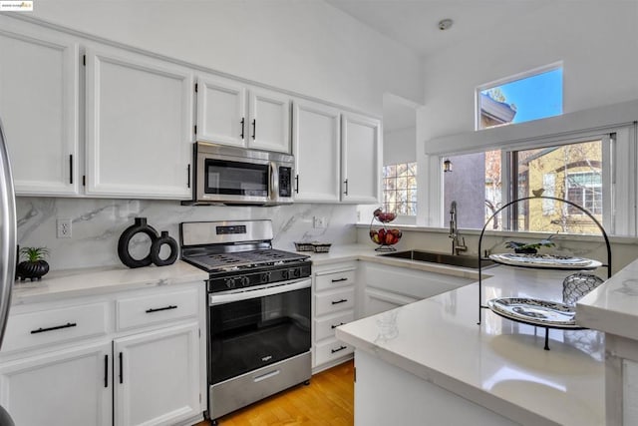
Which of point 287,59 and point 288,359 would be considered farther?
point 287,59

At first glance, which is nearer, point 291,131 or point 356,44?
point 291,131

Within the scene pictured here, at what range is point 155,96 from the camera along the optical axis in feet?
6.32

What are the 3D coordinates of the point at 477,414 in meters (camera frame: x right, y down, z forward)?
(0.35, 0.44, 0.70)

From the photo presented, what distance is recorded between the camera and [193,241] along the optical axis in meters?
2.33

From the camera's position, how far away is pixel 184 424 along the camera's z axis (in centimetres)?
179

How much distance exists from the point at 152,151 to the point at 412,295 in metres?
1.96

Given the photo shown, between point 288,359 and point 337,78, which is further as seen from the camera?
point 337,78

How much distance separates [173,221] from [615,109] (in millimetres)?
3446

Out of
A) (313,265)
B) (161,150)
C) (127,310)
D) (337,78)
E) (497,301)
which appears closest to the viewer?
(497,301)

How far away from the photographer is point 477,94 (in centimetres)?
338

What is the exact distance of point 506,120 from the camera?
10.5 feet

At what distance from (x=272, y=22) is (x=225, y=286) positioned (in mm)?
2093

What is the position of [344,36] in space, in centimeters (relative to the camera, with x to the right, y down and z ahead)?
(24, -168, 305)

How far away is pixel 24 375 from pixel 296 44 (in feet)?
8.98

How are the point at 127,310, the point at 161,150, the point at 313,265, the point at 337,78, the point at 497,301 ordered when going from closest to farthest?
the point at 497,301 → the point at 127,310 → the point at 161,150 → the point at 313,265 → the point at 337,78

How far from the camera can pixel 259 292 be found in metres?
1.99

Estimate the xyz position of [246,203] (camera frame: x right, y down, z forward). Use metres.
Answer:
(-0.54, -0.07, 2.39)

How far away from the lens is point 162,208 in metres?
2.24

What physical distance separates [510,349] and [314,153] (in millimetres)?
2123

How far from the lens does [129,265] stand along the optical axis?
1.98 m

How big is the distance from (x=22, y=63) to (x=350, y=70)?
2405 millimetres

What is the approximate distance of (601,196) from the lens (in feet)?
8.61
